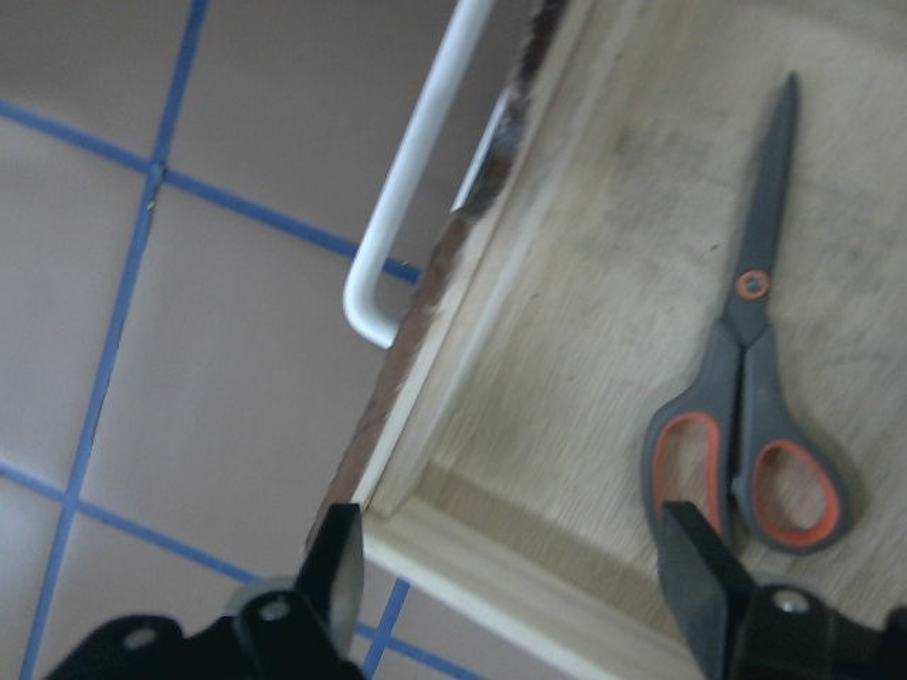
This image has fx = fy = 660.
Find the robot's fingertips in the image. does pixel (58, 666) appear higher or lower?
In the image, pixel (58, 666) appears lower than the robot's fingertips.
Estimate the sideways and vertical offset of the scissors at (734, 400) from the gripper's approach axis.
It's 3.7 in right and 1.0 in up in the gripper's frame.
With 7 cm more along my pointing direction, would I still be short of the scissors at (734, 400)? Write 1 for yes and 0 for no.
1
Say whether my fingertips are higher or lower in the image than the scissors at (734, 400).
The fingertips are lower in the image.
